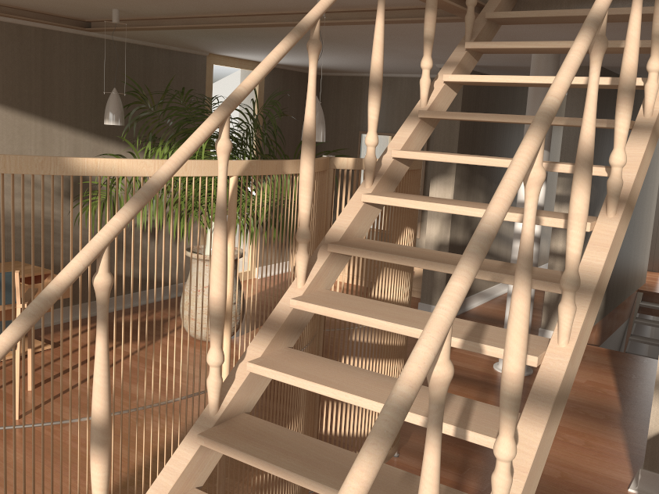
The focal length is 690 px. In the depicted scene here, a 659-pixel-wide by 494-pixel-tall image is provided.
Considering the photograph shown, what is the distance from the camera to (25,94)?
532cm

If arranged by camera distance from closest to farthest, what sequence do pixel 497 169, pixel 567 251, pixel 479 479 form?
pixel 567 251 → pixel 479 479 → pixel 497 169

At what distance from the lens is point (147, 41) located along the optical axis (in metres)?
6.13

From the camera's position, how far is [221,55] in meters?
6.97

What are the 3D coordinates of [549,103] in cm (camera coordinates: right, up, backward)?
(49, 32, -153)

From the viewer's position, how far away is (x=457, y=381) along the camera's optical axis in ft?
16.6

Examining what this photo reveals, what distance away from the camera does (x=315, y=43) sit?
230 cm

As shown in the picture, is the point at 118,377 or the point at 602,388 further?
the point at 602,388

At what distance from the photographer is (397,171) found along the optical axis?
2.87 meters

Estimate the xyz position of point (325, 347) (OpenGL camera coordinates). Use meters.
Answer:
(-0.03, -0.81, -5.63)

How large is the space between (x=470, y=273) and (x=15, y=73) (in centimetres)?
494

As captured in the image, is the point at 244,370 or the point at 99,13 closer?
the point at 244,370

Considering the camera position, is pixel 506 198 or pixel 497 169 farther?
pixel 497 169

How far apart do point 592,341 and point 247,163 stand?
18.0ft

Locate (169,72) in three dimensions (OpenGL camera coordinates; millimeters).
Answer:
(-1489, 1625, -6450)

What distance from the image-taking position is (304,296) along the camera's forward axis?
2410 millimetres

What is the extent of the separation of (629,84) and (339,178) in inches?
50.2

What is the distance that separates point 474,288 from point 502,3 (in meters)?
4.13

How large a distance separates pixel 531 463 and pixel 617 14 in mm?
2178

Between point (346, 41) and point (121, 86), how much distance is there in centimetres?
213

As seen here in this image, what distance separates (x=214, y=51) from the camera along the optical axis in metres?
6.65

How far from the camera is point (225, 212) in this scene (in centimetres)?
206

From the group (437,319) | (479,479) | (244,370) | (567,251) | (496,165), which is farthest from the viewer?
(479,479)
